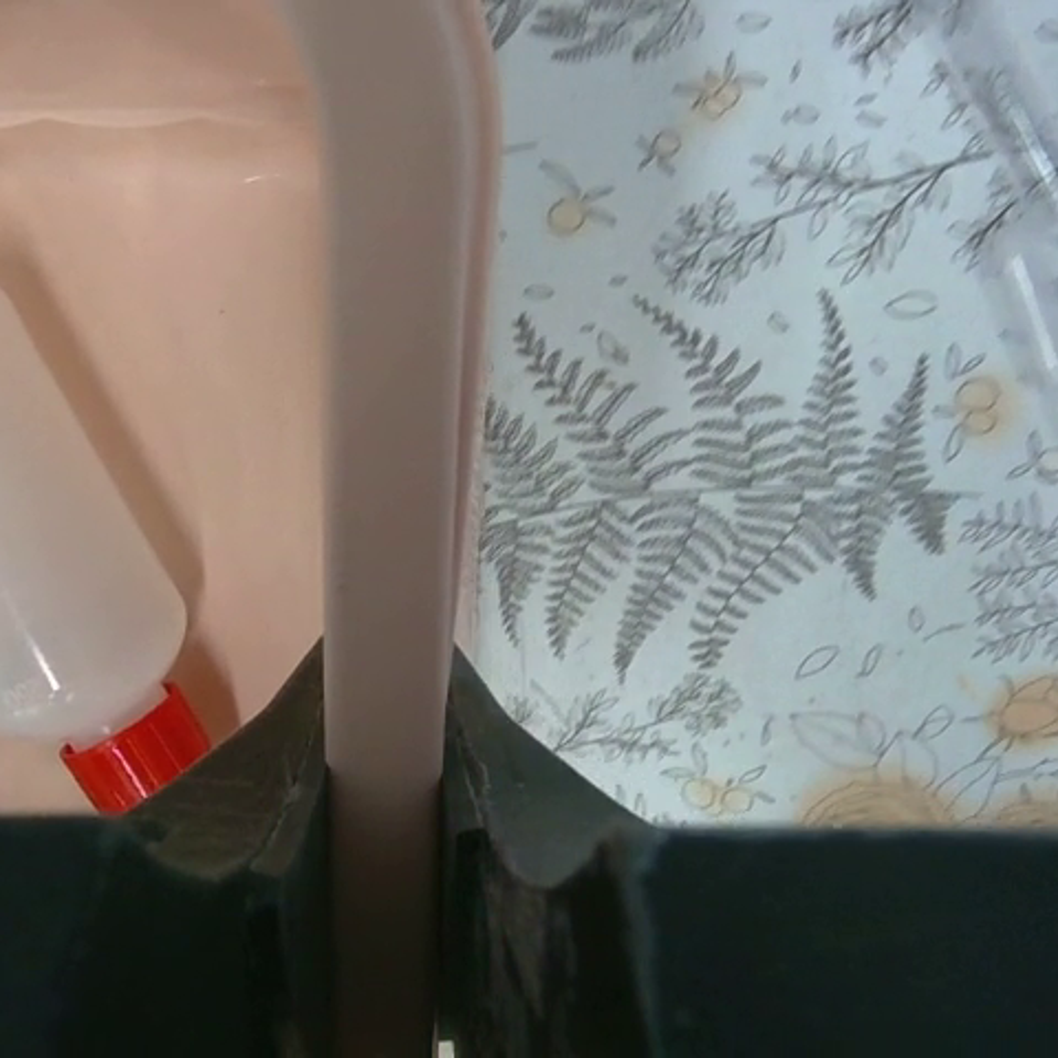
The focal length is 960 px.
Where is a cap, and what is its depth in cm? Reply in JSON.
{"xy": [146, 754], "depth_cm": 24.0}
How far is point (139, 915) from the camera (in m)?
0.039
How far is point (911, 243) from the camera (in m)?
0.218
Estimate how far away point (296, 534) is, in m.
0.258
